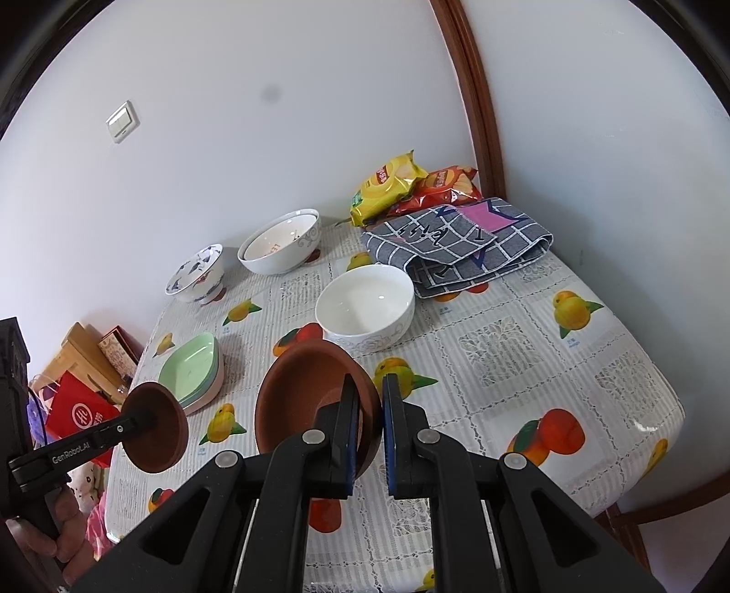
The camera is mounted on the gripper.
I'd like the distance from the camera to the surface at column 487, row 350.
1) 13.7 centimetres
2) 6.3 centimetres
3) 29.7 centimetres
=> 3
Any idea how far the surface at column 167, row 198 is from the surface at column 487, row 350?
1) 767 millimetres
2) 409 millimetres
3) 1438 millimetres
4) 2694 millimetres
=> 1
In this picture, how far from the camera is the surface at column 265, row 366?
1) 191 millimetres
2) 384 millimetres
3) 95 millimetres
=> 2
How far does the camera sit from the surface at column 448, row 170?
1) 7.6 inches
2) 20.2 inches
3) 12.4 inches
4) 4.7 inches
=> 2
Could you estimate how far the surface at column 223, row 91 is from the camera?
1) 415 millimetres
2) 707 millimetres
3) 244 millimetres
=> 1
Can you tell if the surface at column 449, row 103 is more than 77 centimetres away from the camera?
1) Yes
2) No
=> 2
